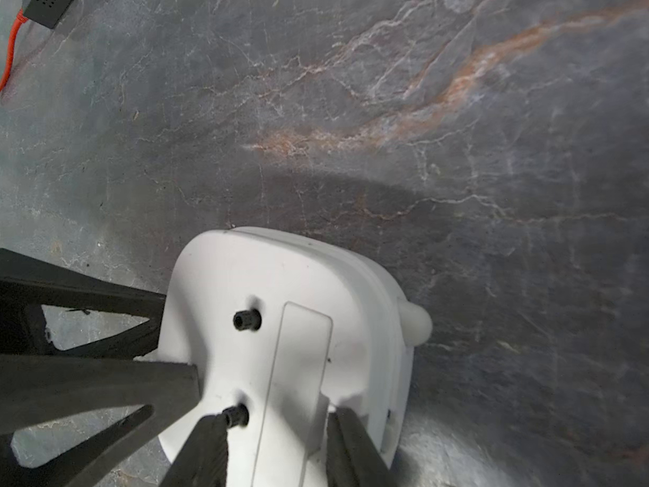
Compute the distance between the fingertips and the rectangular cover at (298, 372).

From the end effector fingertips to the rectangular cover at (298, 372) it is 0.7 inches.

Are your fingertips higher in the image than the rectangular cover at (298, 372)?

No.

